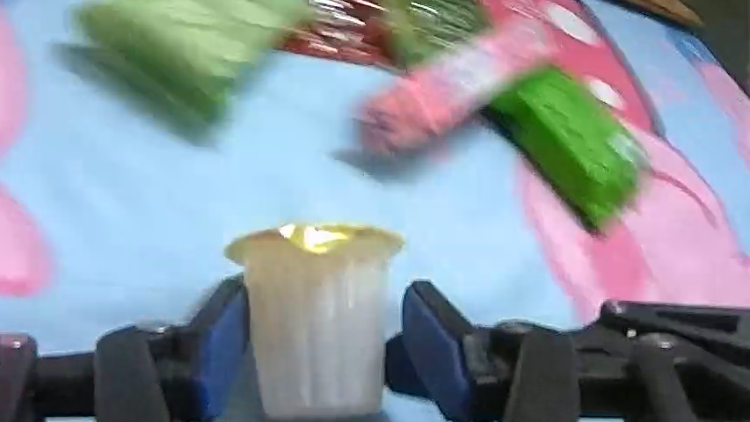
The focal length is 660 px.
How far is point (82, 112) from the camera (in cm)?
19.2
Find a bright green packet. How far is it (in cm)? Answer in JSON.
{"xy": [569, 147], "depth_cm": 26.4}
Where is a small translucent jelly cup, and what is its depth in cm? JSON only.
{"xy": [316, 332], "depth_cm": 13.2}
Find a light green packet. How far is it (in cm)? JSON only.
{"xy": [191, 32], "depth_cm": 20.9}
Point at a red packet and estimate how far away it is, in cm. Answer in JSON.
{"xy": [331, 25], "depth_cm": 27.1}
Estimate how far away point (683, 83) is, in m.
0.43
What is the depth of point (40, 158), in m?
0.17
